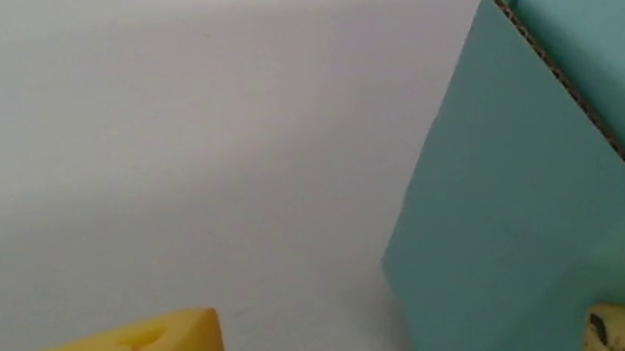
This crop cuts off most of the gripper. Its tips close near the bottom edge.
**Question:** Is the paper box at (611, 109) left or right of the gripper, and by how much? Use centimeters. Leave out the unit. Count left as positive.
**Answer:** -3.0

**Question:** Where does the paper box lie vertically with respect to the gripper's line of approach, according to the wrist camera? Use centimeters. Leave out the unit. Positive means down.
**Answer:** -3.6

